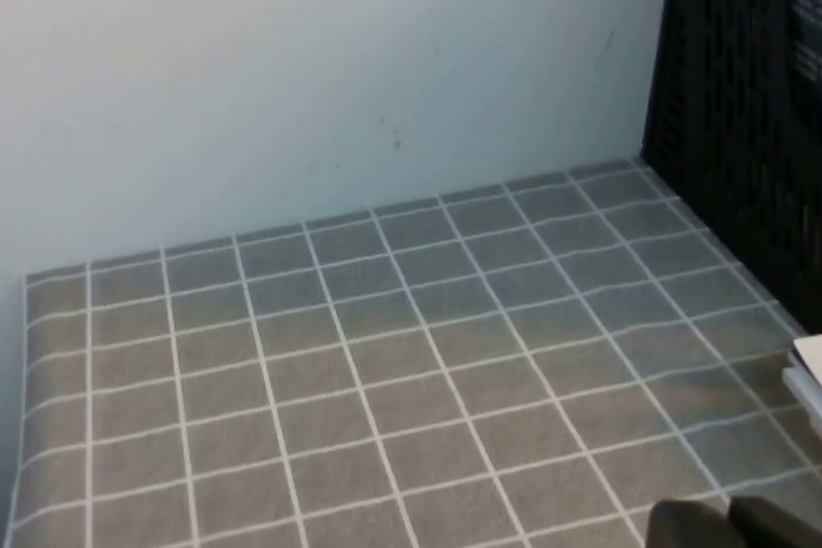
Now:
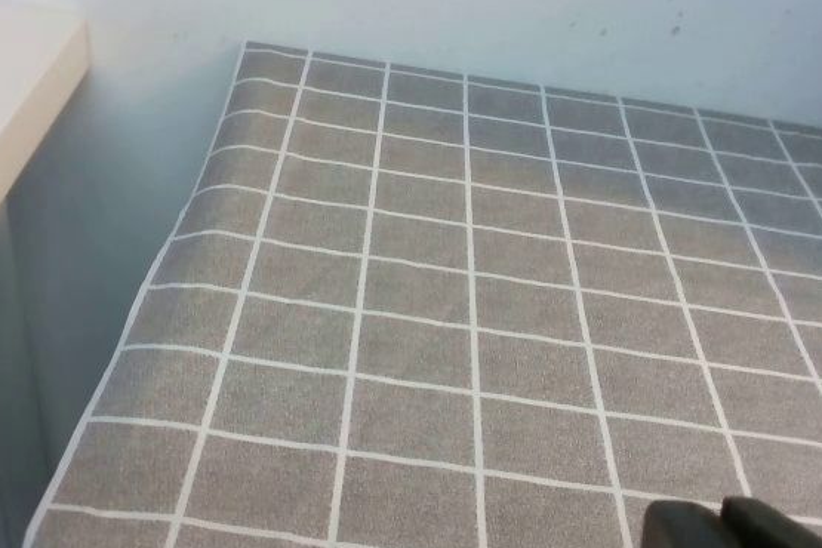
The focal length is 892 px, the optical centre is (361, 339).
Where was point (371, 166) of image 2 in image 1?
[172, 375]
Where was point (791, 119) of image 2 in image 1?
[520, 175]
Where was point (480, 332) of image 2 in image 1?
[305, 519]
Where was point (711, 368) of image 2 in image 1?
[500, 476]
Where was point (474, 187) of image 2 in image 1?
[268, 361]
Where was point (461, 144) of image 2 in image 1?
[247, 317]
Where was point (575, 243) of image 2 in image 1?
[366, 389]
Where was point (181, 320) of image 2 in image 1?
out of view
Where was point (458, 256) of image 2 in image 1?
[270, 445]
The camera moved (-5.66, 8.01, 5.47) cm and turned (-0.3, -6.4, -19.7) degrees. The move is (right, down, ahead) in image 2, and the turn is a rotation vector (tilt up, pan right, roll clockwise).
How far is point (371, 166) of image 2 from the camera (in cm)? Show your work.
Same point in image 1: (172, 375)
Lens distortion: small
Corrected for the turn = (172, 375) rotated by (0.3, 6.4, 19.7) degrees = (272, 322)
Disparity in y = 322 - 166 = 156 px
Pixels from centre = 322 - 339 = -17 px
Depth = (focal length * move down - pixels from centre * move ahead) / disparity = (892 * 8.01 - (-17) * 5.47) / 156 = (7144.92 - (-92.99)) / 156 = 7237.91 / 156 = 46.4 cm
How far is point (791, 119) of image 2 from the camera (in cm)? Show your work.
Same point in image 1: (520, 175)
Lens distortion: small
Corrected for the turn = (520, 175) rotated by (0.3, 6.4, 19.7) degrees = (672, 248)
Disparity in y = 248 - 119 = 129 px
Pixels from centre = 248 - 339 = -91 px
Depth = (focal length * move down - pixels from centre * move ahead) / disparity = (892 * 8.01 - (-91) * 5.47) / 129 = (7144.92 - (-497.77)) / 129 = 7642.69 / 129 = 59.2 cm
